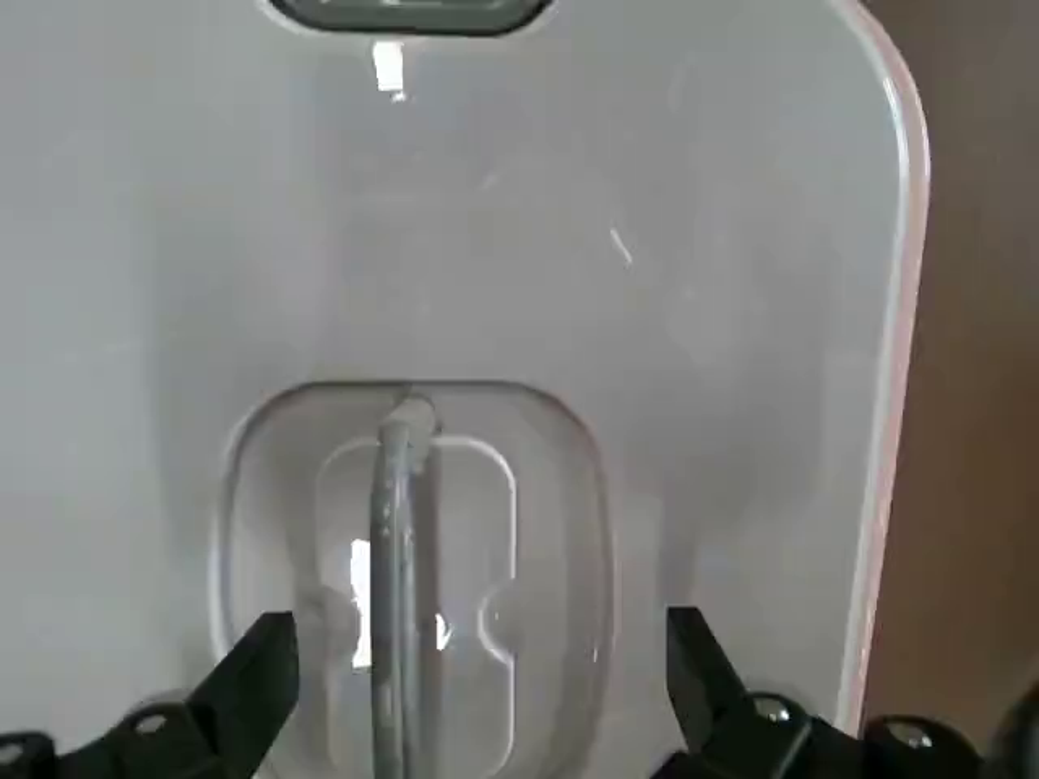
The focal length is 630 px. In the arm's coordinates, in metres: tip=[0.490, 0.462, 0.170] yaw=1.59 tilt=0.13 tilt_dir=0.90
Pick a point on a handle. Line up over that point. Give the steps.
Handle: pixel (395, 602)
Where the gripper would land: (485, 592)
Error right in the picture ≈ -0.023 m
Error up in the picture ≈ 0.000 m
Picture right, in the arm's axes = (cos(yaw), sin(yaw)) = (cos(1.59), sin(1.59)) = (-0.019, 1.000)
Picture up, in the arm's axes = (-sin(yaw), cos(yaw)) = (-1.000, -0.019)
Move = error right · picture right + error up · picture up = -0.023 · (-0.019, 1.000) + 0.000 · (-1.000, -0.019) = (0.000, -0.023) m
Target = tip + move = (0.490, 0.462) + (0.000, -0.023) = (0.490, 0.439) m
Distance to move = √(0.000² + (-0.023)²) = 0.023 m
Lined up to begin with (within 0.02 m)? 0.023 ≥ 0.02, so no
